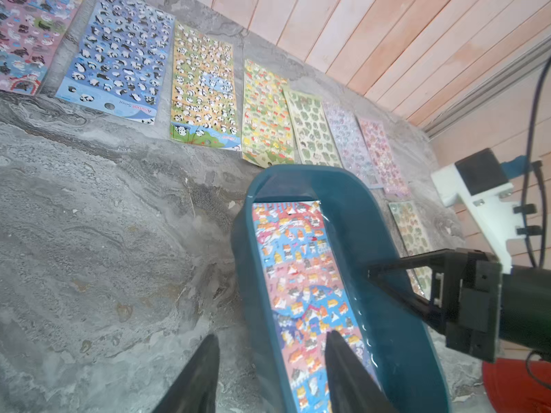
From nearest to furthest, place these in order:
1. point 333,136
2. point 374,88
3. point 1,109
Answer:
point 1,109, point 333,136, point 374,88

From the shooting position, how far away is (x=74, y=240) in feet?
0.68

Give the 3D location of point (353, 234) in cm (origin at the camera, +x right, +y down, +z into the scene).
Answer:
(9.7, 3.3, 28.8)

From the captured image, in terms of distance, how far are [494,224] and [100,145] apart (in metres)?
0.37

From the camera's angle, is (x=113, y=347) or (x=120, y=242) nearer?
(x=113, y=347)

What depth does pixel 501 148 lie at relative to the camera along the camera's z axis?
0.59 meters

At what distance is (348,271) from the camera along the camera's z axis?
11.44 inches

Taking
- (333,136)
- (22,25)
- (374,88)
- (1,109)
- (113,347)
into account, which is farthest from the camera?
(374,88)

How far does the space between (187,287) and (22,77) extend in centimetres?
26.4

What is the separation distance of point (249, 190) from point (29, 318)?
0.643ft

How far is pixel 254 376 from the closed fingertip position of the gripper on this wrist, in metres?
0.18

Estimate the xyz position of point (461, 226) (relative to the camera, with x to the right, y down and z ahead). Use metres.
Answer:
(0.474, 0.048, 0.596)

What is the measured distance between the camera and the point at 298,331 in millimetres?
231

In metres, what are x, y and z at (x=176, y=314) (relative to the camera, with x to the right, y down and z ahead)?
(-0.097, 0.100, 0.224)

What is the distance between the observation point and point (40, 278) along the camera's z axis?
0.19 meters

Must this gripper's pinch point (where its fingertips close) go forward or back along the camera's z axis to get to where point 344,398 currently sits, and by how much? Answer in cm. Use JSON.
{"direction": "back", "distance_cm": 2.3}

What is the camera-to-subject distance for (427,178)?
60.5 cm

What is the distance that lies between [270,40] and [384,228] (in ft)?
1.44

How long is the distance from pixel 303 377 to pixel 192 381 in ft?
0.61

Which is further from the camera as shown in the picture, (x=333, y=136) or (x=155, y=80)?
(x=333, y=136)

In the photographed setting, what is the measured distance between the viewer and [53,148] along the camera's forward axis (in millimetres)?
227

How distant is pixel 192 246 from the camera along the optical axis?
0.26 m

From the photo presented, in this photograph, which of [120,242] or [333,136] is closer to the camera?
[120,242]

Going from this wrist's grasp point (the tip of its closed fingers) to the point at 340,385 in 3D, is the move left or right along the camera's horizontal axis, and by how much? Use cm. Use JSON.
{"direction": "right", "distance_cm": 2.2}

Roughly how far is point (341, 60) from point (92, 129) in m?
0.51

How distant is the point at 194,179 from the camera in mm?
287

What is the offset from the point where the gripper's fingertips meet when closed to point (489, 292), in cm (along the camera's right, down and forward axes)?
(14.7, 0.2, 6.4)
